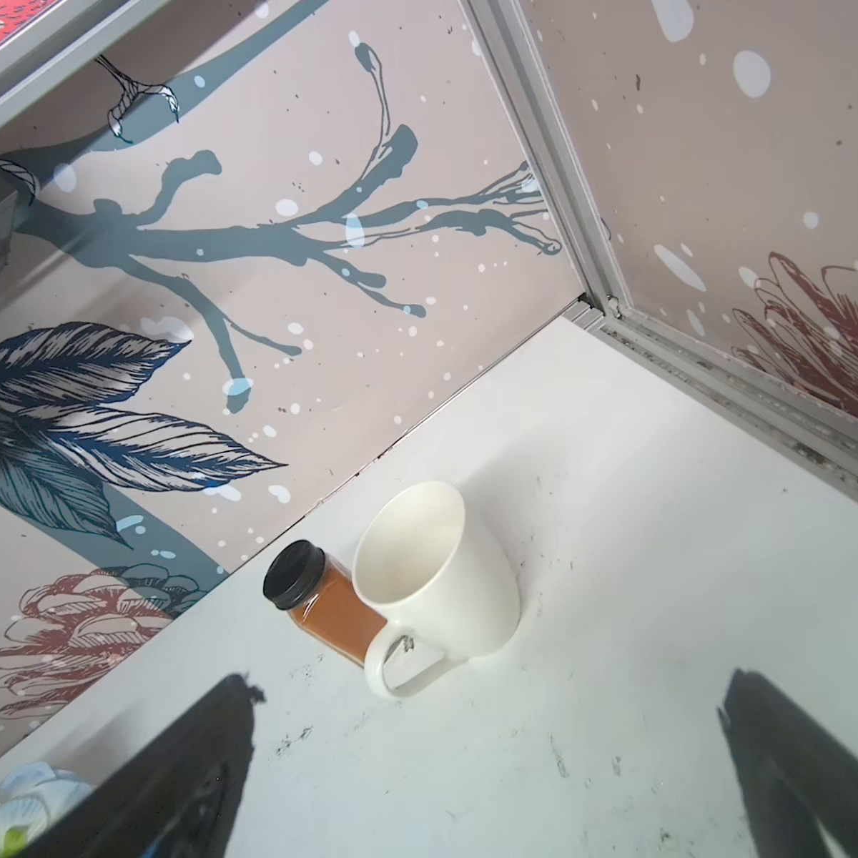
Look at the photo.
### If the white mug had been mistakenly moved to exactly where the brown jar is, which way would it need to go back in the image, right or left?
right

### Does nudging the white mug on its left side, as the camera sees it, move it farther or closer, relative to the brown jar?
farther

